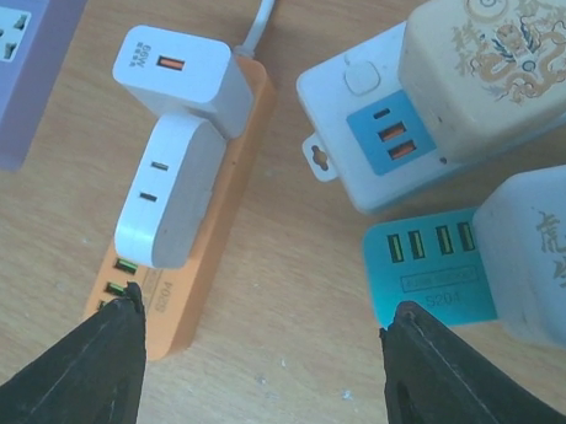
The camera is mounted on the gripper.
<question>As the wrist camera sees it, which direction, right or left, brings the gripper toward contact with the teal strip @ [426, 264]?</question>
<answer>right</answer>
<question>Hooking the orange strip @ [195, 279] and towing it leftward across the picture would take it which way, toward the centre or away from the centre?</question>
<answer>away from the centre</answer>
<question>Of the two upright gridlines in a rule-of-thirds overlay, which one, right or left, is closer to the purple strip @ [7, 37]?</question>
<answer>left</answer>
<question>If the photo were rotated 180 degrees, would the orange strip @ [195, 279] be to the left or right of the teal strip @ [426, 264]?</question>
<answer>right</answer>
